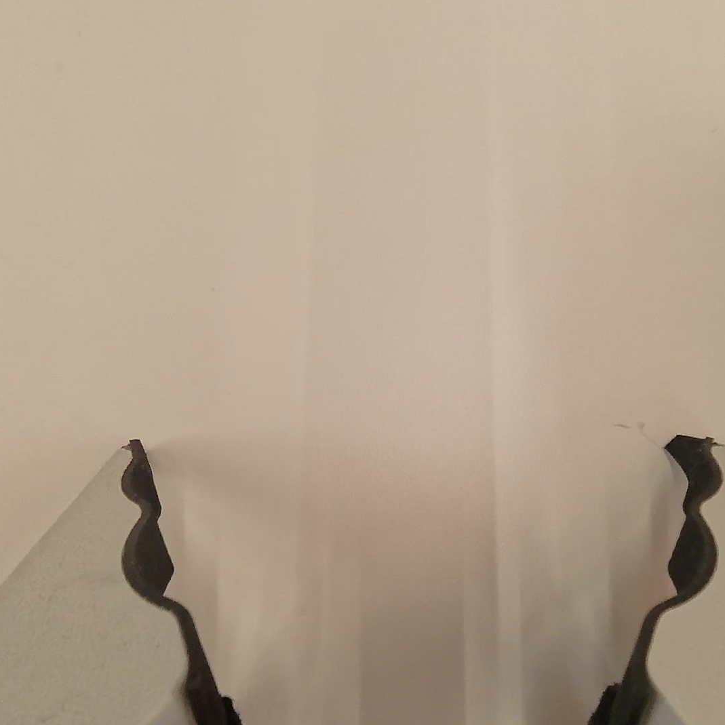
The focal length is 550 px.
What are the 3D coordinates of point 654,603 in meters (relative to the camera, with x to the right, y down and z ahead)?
(0.072, 0.059, 0.118)

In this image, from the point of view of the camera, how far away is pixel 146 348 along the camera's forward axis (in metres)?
0.16

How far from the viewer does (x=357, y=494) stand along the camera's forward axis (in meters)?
0.14

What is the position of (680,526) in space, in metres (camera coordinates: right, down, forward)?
(0.080, 0.041, 0.124)

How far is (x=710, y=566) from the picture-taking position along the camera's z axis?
0.254 ft

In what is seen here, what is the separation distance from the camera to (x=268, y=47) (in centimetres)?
19.1

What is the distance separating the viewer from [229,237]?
16.9cm

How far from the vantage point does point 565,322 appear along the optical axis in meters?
0.15

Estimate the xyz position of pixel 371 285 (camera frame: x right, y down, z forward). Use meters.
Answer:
(0.004, -0.019, 0.159)

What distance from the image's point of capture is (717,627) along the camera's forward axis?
6.5 centimetres

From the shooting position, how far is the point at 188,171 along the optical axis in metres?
0.18

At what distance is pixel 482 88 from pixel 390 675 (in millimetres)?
167

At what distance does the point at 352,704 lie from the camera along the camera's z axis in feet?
0.39
